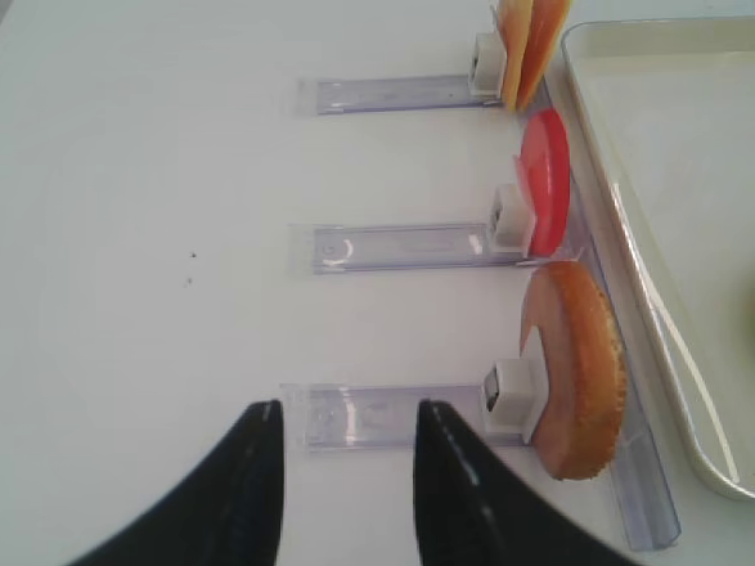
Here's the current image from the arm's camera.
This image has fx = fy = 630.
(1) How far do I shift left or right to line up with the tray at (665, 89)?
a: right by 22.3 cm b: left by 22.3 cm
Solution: a
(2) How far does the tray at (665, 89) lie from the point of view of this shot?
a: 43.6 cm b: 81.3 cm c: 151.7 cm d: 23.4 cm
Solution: a
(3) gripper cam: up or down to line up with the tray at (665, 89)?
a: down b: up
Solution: b
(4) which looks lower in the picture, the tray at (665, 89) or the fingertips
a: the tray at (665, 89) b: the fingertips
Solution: b
